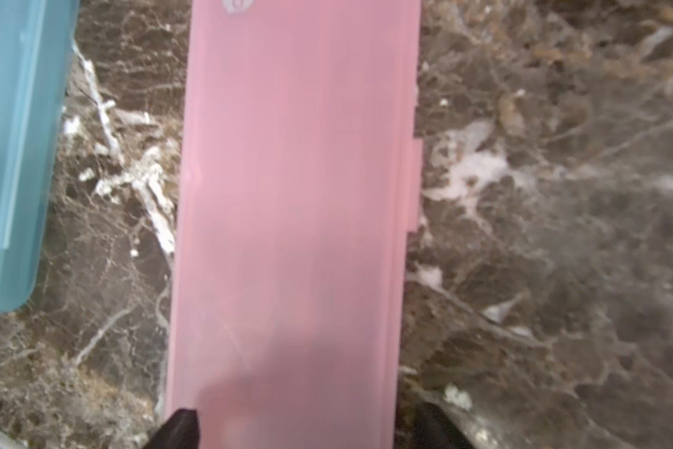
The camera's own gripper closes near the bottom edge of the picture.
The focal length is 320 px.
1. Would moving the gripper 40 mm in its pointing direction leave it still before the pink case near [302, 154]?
Yep
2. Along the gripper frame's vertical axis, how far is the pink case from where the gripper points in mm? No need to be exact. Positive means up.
65
